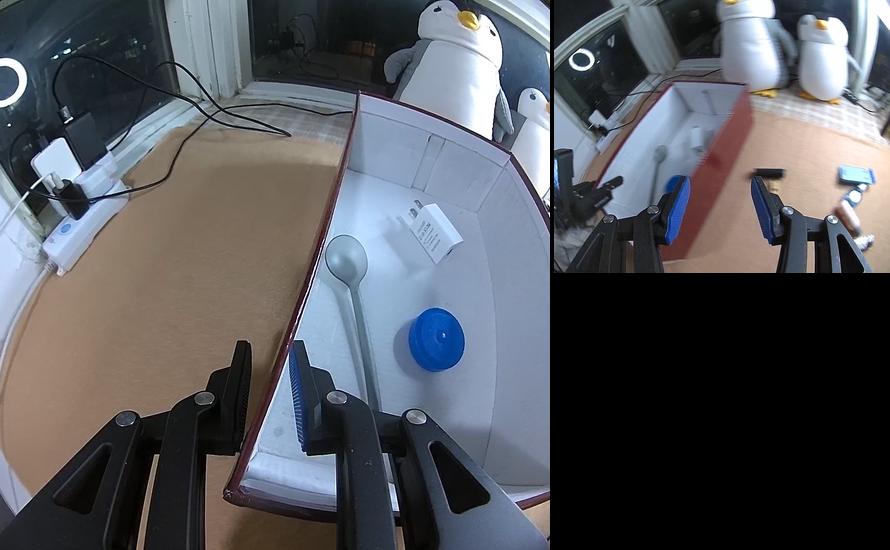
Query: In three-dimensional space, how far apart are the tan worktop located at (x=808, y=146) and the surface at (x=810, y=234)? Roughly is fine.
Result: Just about 242 mm.
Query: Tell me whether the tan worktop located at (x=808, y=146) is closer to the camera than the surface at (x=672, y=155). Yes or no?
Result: Yes.
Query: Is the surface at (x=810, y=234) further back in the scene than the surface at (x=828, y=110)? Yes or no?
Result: No.
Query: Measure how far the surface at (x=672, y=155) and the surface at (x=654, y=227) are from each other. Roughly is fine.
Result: Somewhere around 283 mm.
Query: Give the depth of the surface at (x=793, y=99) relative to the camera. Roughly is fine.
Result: That's 351 mm.
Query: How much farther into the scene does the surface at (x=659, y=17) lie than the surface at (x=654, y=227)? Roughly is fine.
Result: Estimated 378 mm.
